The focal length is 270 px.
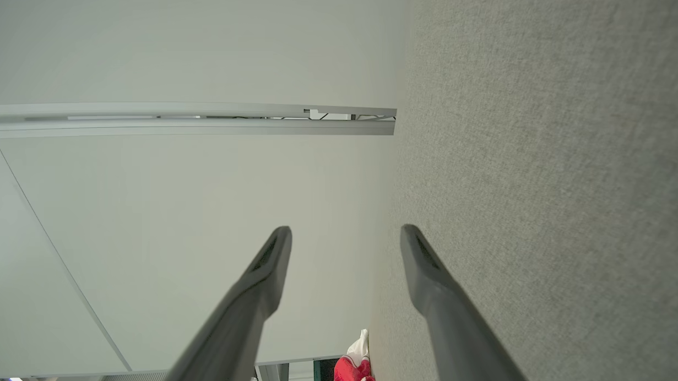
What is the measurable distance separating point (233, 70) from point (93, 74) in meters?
0.271

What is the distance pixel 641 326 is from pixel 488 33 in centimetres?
18.0

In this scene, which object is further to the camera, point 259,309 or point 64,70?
point 64,70

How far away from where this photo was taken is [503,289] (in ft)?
0.520

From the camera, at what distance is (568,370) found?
11.4cm

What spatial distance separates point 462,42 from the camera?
213mm

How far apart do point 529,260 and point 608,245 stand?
0.042 metres

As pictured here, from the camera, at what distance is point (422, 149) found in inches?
11.25

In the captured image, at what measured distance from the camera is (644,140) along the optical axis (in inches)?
3.64

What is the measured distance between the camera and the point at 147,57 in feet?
1.756

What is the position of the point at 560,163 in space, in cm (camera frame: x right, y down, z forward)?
(10.5, -1.3, 12.6)

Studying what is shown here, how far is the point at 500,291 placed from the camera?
0.160 meters

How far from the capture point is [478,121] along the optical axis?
18.8cm

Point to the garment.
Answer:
[355,366]

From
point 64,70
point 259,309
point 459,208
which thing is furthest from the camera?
point 64,70

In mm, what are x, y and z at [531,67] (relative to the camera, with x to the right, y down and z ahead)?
(102, -65, 144)

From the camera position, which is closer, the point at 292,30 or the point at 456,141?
the point at 456,141

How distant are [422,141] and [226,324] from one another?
0.870ft
